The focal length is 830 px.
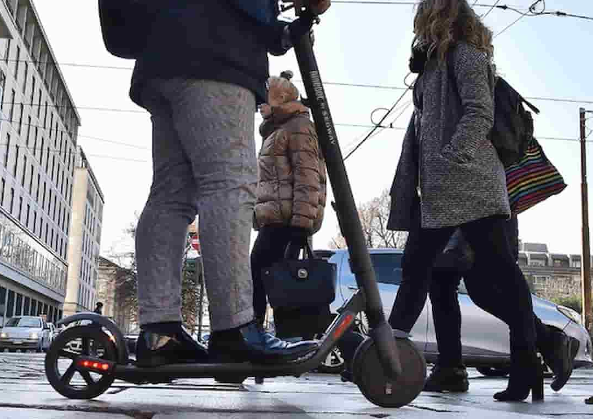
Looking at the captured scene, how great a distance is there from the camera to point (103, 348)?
106 inches

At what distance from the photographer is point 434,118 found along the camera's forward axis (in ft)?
12.4

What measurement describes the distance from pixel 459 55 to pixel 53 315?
2918 inches

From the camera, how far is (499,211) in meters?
3.53

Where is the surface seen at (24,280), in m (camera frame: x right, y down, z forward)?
(-18.70, 4.88, 57.01)

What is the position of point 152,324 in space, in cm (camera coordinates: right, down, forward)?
(-45, 36, 257)

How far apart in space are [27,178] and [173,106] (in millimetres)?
58243

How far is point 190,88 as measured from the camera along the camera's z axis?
2.52 metres

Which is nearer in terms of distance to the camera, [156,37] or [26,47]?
[156,37]

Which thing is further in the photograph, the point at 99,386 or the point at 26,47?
the point at 26,47

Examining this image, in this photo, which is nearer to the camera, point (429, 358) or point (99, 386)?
point (99, 386)

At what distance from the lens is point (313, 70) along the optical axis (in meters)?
2.57

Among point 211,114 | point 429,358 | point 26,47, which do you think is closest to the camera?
point 211,114

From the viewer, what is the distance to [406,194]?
3883mm

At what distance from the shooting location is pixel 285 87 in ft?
15.8

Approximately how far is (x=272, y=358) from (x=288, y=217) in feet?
7.31

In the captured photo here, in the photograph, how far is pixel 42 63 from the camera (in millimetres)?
61313

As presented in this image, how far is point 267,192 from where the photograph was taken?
468cm

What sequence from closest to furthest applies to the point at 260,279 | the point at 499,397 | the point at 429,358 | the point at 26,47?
1. the point at 499,397
2. the point at 260,279
3. the point at 429,358
4. the point at 26,47

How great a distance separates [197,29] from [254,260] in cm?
233

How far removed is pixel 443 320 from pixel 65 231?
77110 millimetres

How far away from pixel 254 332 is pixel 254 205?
41cm

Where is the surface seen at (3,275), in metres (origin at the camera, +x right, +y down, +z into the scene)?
(-17.91, 4.02, 50.54)
